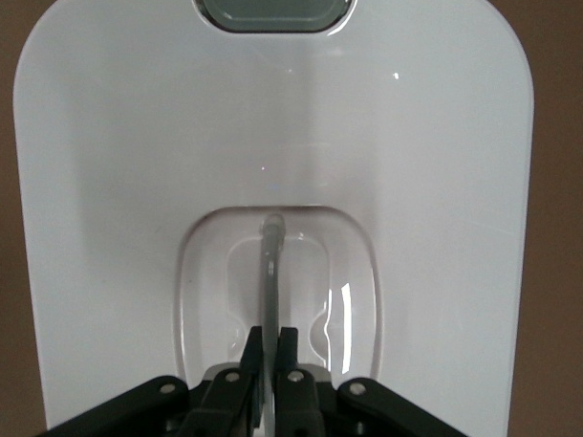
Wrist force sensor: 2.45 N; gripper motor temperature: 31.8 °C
**If I'm looking through this camera, how far away is the surface at [494, 210] in cm? Just the number.**
16.4

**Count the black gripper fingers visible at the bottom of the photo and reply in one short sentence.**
There are two black gripper fingers.

**What's the distance to the lid @ [131, 180] from the camera position in cm? Just the number.**
16.5

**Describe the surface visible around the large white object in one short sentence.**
It is a plain brown surface.

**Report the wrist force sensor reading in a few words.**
2.45 N

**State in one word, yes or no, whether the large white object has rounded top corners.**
Yes

**Figure out whether the surface at [263, 427] or the surface at [157, 323] is nearer the camera.**
surface at [263, 427]

